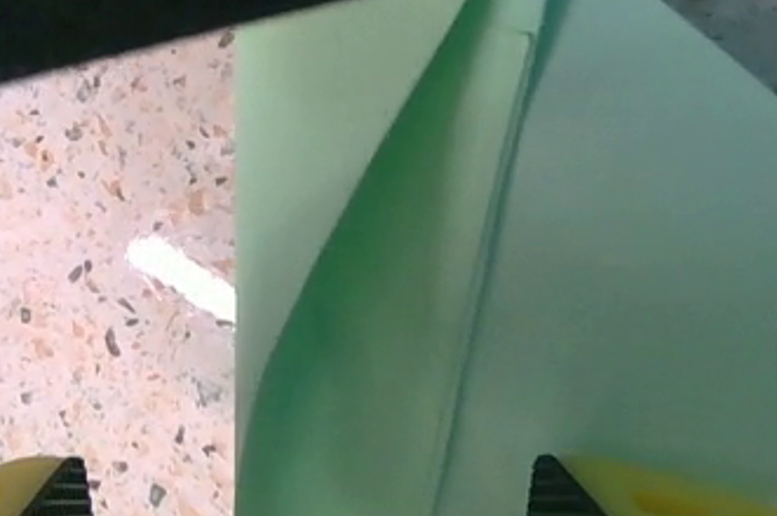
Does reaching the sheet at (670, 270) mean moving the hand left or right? Right, judging by the image.
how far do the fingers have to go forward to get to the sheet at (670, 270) Roughly 1.5 cm.
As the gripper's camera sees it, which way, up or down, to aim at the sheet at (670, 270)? That's a move up.
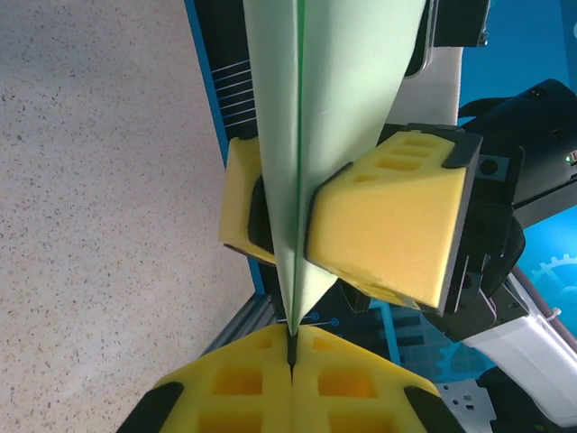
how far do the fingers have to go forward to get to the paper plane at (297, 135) Roughly 0.7 cm.
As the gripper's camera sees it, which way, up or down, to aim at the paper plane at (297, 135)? That's a move up.
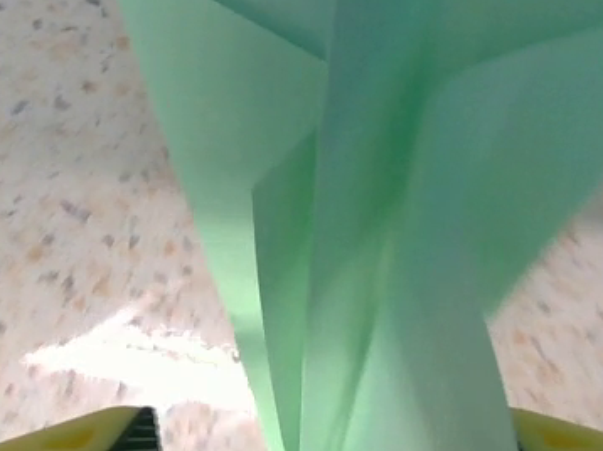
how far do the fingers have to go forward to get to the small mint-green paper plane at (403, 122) Roughly 5.2 cm.
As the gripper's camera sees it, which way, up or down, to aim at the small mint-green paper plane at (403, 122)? That's a move up.
